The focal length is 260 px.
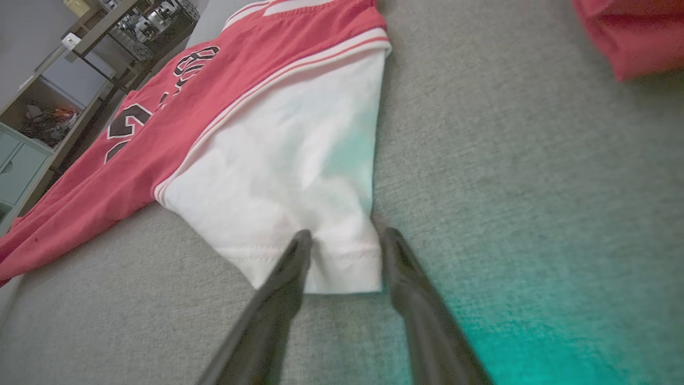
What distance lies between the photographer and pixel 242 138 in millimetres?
149

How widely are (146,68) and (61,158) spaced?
0.897m

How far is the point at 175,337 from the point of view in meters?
0.134

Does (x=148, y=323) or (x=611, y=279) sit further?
(x=148, y=323)

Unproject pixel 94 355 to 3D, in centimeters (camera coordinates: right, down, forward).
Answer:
(-15.5, 10.2, 15.7)

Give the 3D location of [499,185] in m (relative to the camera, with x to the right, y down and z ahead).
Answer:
(0.059, -0.002, 0.101)

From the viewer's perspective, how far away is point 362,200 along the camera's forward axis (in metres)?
0.118

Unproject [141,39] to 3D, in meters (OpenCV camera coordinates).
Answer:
(-1.658, -1.251, 2.110)

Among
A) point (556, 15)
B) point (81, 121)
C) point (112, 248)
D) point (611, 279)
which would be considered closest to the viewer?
point (611, 279)

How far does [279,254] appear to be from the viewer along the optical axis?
0.115 metres

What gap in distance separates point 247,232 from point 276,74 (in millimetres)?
94

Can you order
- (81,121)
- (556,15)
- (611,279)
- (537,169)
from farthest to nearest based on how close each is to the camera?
(81,121) → (556,15) → (537,169) → (611,279)

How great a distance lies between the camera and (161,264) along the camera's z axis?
162 mm

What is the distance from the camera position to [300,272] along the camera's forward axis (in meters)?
0.088

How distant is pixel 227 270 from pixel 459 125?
133 mm

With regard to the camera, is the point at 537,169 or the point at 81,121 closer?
the point at 537,169

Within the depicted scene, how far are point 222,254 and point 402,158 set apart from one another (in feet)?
0.323

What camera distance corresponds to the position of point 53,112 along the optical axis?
179.2 cm

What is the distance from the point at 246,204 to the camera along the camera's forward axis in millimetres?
131

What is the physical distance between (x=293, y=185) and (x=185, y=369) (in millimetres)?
103

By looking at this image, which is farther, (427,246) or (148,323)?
(148,323)

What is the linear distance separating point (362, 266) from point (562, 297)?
0.209 ft

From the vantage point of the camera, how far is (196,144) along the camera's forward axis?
0.158m
